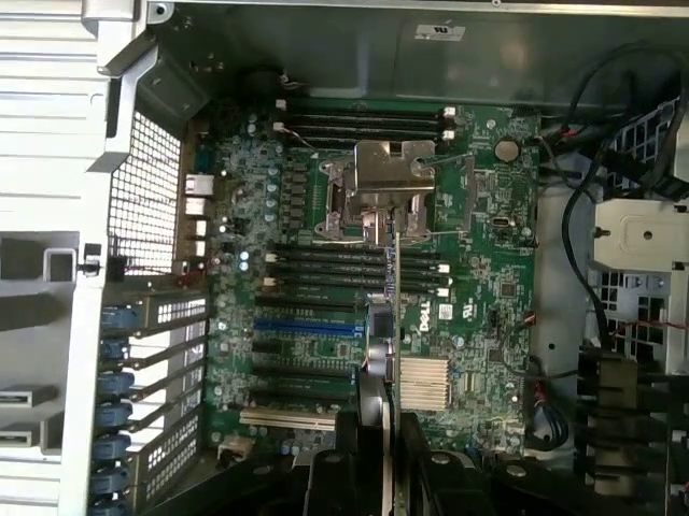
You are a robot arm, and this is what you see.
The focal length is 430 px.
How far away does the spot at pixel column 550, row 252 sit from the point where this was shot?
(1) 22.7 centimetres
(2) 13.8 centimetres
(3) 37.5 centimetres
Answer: (3) 37.5 centimetres
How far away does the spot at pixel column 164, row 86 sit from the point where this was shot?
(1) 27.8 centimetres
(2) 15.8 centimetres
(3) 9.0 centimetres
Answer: (1) 27.8 centimetres
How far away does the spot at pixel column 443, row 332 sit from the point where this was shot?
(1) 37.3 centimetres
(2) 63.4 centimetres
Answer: (1) 37.3 centimetres
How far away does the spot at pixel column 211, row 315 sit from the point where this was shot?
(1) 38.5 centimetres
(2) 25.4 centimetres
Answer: (1) 38.5 centimetres
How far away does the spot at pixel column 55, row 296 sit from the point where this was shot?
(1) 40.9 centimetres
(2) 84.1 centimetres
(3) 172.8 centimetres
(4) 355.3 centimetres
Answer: (1) 40.9 centimetres
